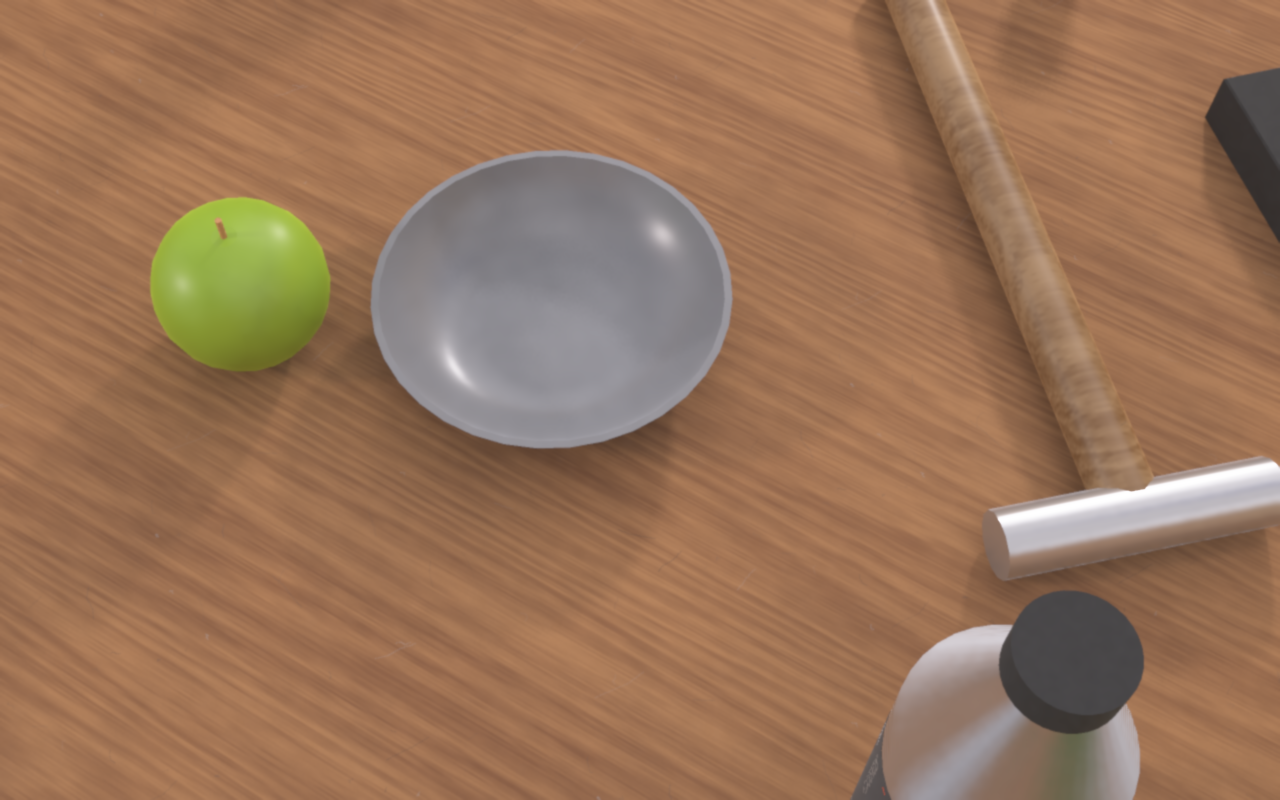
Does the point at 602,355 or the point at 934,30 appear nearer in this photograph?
the point at 602,355

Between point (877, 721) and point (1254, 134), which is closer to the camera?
point (877, 721)

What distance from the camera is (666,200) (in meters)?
0.637

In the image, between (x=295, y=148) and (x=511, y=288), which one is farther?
(x=295, y=148)

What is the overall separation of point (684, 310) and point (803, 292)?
55 mm

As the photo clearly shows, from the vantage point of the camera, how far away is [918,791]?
392 mm

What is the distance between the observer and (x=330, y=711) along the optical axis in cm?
55.1

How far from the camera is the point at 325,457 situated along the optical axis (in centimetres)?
60.4

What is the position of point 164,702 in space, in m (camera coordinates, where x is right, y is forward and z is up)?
(-0.171, 0.552, -0.108)

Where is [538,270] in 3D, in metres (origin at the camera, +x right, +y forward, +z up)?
(-0.043, 0.646, 0.054)

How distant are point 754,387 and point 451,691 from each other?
0.566ft

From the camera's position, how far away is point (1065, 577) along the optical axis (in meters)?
0.582

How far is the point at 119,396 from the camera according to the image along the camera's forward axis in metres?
0.617

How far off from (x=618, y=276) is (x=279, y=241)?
142mm

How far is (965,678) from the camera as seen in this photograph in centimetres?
38.1

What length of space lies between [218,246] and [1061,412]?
32.9cm

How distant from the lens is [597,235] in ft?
2.135
